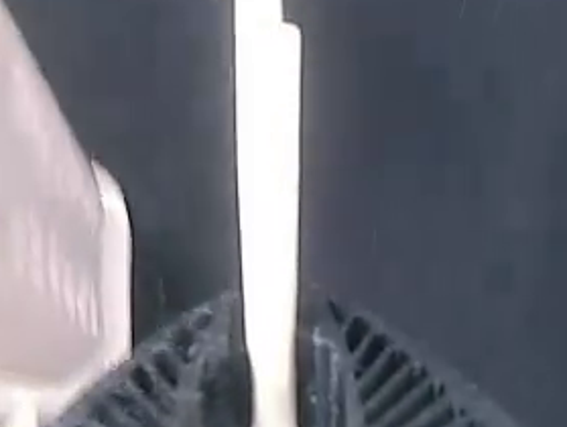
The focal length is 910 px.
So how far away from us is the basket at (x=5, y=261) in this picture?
About 172 mm.
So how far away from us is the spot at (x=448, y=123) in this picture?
About 311 mm.
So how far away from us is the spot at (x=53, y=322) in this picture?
About 224 mm.
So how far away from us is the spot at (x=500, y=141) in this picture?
About 309 mm.
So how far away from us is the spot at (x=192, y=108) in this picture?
About 311 mm.
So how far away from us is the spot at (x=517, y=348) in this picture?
About 293 mm.
